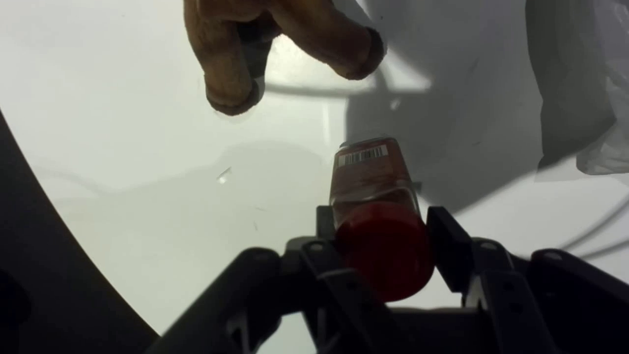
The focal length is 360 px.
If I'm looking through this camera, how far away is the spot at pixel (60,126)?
From where the picture was taken, the spot at pixel (60,126) is about 27.0 centimeters away.
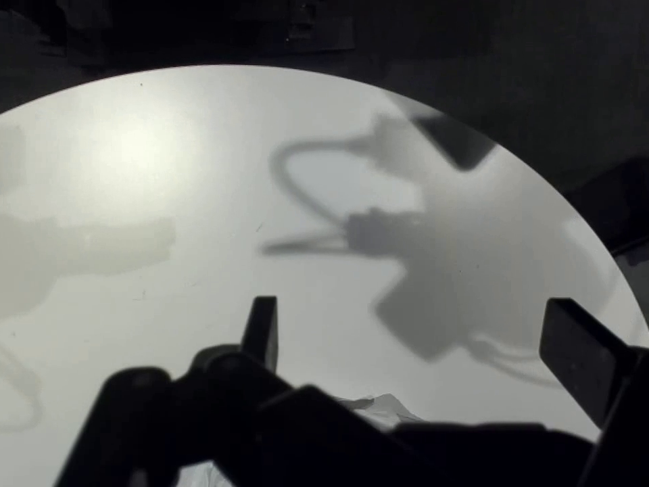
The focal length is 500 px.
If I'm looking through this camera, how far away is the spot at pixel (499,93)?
From where the picture was taken, the spot at pixel (499,93) is about 138.6 centimeters away.
